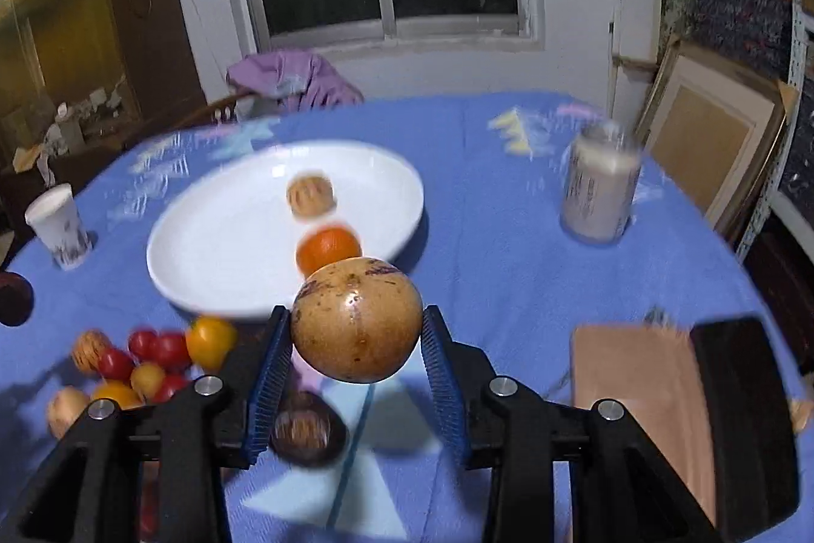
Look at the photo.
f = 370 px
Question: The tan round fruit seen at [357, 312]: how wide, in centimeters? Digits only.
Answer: 4.0

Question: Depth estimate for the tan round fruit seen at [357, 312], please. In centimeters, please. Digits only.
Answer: 10.5

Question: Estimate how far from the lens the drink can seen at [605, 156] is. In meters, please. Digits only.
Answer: 0.234

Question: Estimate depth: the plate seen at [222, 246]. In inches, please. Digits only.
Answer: 13.3

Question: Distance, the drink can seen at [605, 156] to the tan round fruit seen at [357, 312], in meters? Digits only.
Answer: 0.239

